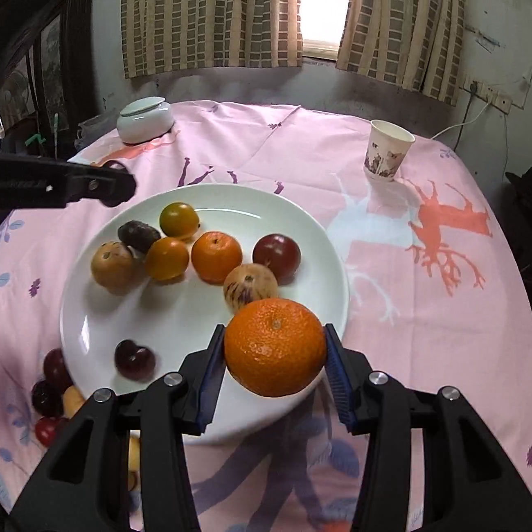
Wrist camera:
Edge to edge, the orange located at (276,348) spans 0.043 meters.
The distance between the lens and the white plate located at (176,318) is 0.198 meters.
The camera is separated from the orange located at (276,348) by 0.094 meters.
